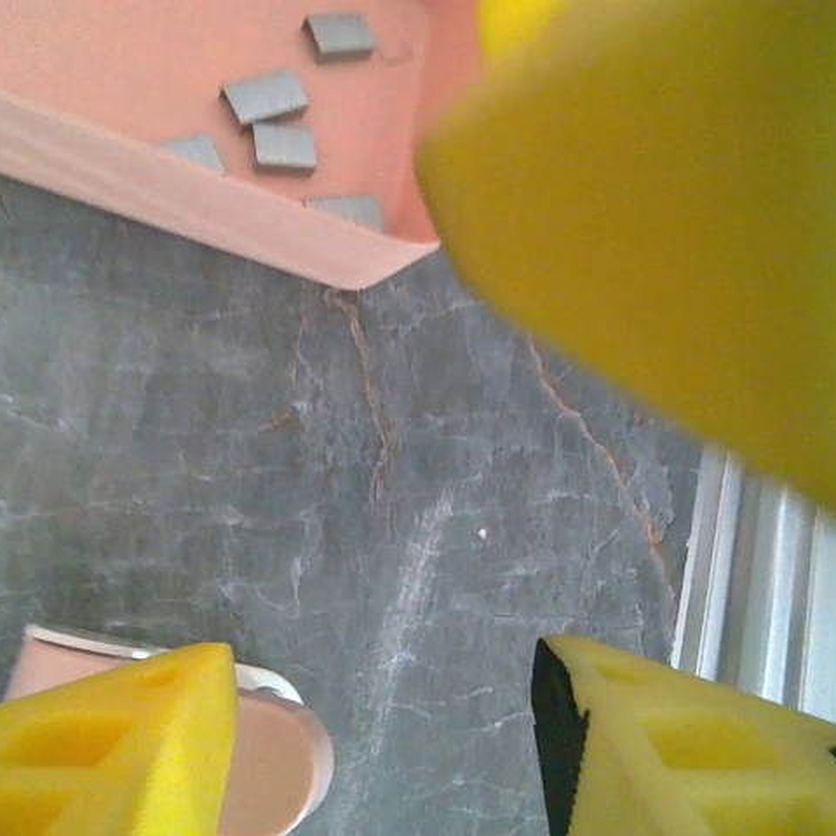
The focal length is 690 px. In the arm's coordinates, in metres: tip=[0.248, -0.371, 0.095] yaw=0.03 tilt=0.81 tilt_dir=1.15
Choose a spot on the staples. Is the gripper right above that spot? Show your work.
Staples: at (265, 96)
Going straight down, the gripper lands at: (247, 643)
Error right in the image ≈ -0.003 m
Error up in the image ≈ 0.149 m
Image right, in the arm's axes = (cos(yaw), sin(yaw)) = (cos(0.03), sin(0.03)) = (1.000, 0.030)
Image up, in the arm's axes = (-sin(yaw), cos(yaw)) = (-0.030, 1.000)
Move = error right × image right + error up × image up = -0.003 × (1.000, 0.030) + 0.149 × (-0.030, 1.000) = (-0.007, 0.149) m
New position = tip + move = (0.248, -0.371) + (-0.007, 0.149) = (0.241, -0.222) m
Length of the move = √((-0.007)² + 0.149²) = 0.149 m
Lined up (within 0.02 m)? 0.149 ≥ 0.02, so no
